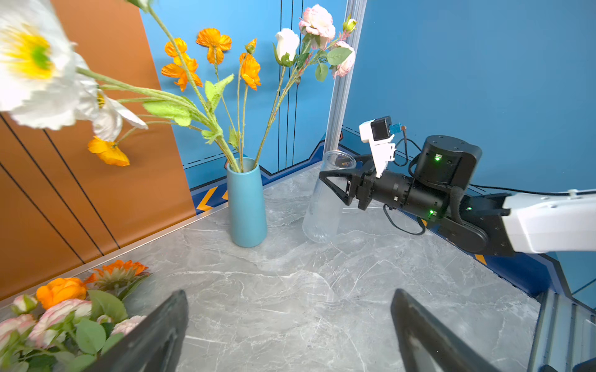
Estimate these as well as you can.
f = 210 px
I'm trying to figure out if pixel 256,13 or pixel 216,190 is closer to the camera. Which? Pixel 256,13
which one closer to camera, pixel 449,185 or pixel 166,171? Pixel 449,185
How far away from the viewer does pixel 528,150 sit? Approx. 472 mm
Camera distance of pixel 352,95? Approx. 781 mm
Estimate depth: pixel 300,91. Approx. 705 mm
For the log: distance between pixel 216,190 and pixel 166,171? Approx. 162 mm
